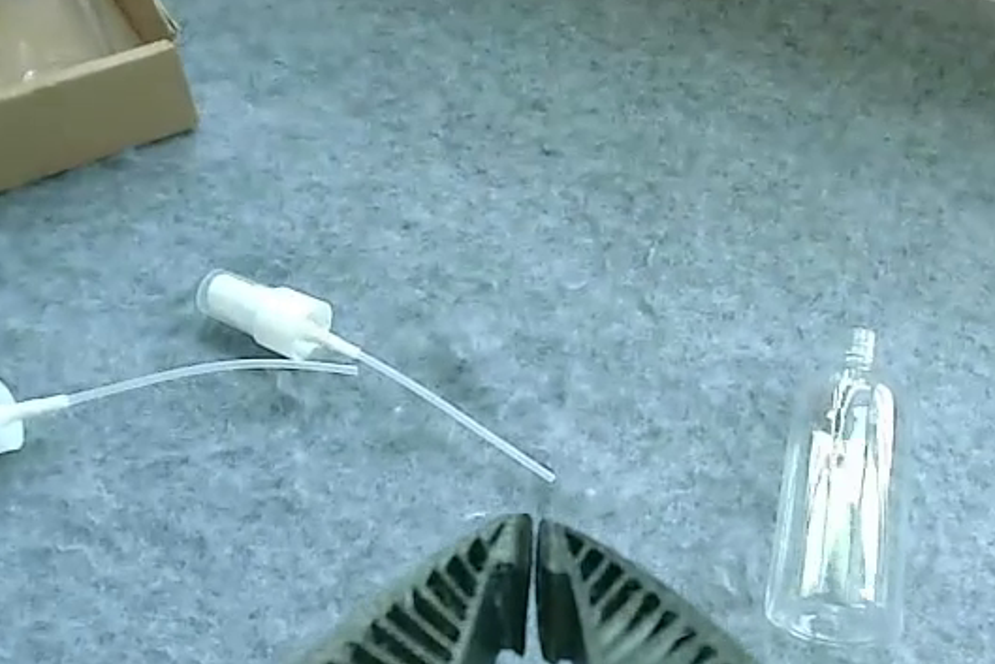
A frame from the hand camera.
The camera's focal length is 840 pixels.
* **the bottle located at x=836, y=570_width:** 1.8 inches
* **distance from the thin tube located at x=196, y=369 to the bottle located at x=836, y=570:** 9.0 inches
* **the bottle located at x=836, y=570 camera depth:** 11.5 inches
